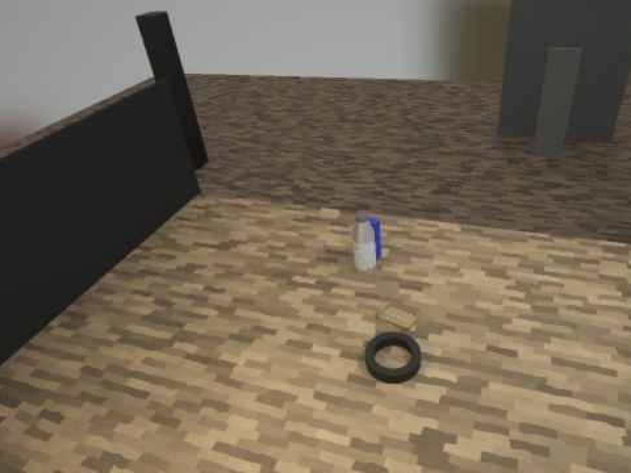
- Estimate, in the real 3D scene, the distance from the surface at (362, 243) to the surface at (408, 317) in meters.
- 0.202 m
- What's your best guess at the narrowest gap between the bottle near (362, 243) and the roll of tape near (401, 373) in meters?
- 0.216 m
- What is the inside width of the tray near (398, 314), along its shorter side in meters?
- 0.045 m
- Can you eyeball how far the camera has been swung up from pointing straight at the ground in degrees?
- 55 degrees
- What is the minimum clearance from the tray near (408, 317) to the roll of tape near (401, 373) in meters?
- 0.029 m
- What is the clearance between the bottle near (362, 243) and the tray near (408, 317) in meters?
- 0.122 m
